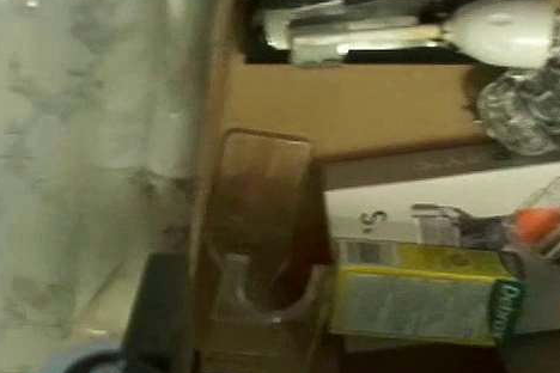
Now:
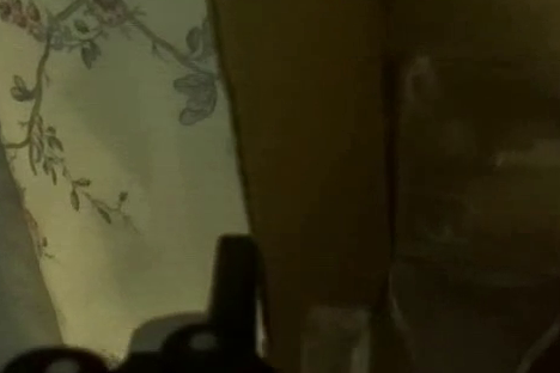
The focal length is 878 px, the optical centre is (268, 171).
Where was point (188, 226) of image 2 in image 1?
[95, 205]
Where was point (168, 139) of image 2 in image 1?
[95, 160]
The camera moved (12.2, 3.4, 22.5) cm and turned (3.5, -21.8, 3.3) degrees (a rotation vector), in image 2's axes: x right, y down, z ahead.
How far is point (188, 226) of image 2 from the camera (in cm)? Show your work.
Match in image 1: (95, 205)
Lens distortion: small
With the camera's turn undone = (95, 205) rotated by (-3.5, 21.8, -3.3) degrees = (437, 260)
Disparity in x = 437 - 188 = 249 px
Pixels from centre = 437 - 268 = 169 px
Depth = (focal length · move right - pixels from centre · move ahead) / disparity = (878 · 12.2 - 169 · 22.5) / 249 = (10711.6 - 3802.5) / 249 = 6909.1 / 249 = 27.7 cm
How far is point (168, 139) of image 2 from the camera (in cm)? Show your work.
Match in image 1: (95, 160)
Lens distortion: small
With the camera's turn undone = (95, 160) rotated by (-3.5, 21.8, -3.3) degrees = (434, 215)
Disparity in x = 434 - 168 = 266 px
Pixels from centre = 434 - 268 = 166 px
Depth = (focal length · move right - pixels from centre · move ahead) / disparity = (878 · 12.2 - 166 · 22.5) / 266 = (10711.6 - 3735) / 266 = 6976.6 / 266 = 26.2 cm
